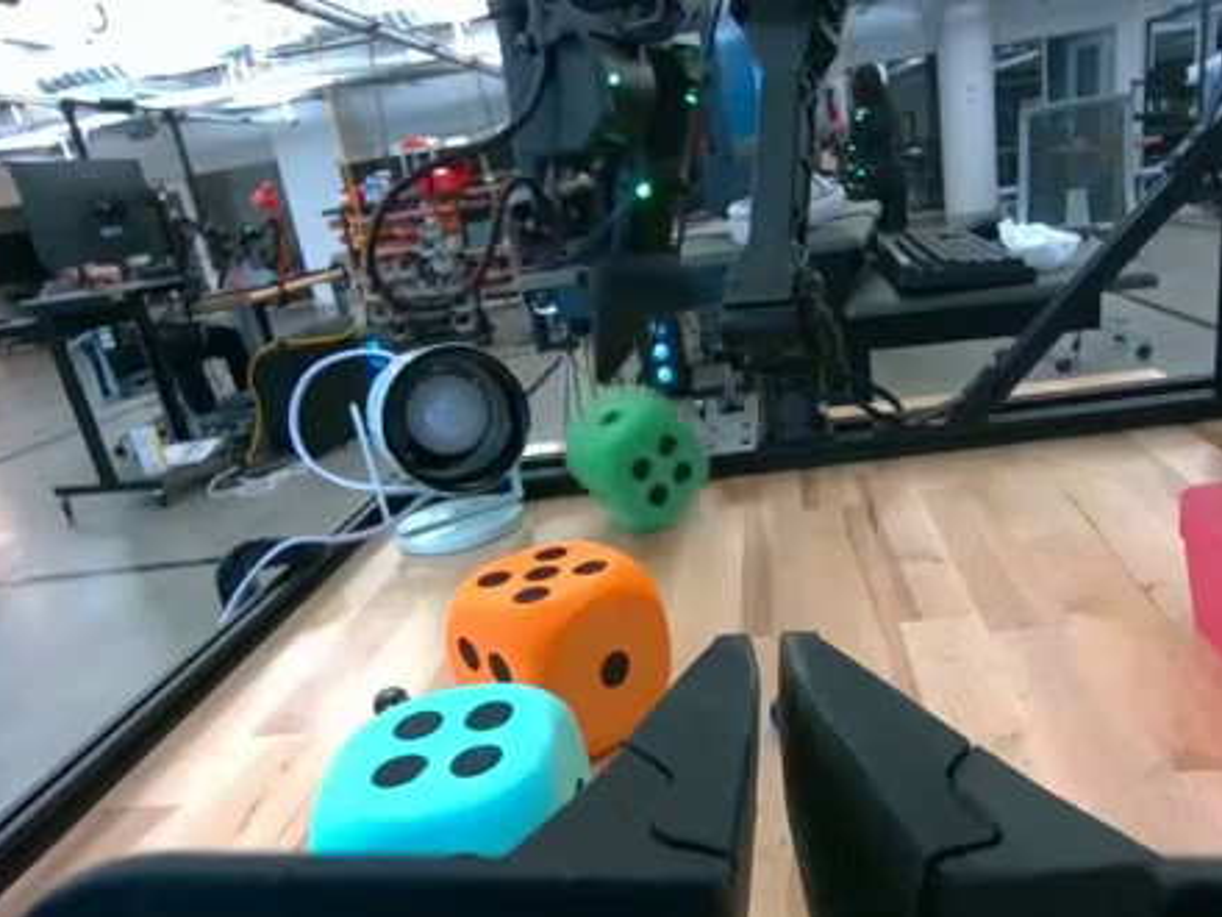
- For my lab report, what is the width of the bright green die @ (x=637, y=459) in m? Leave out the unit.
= 0.100
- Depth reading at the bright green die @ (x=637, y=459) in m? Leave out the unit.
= 0.630
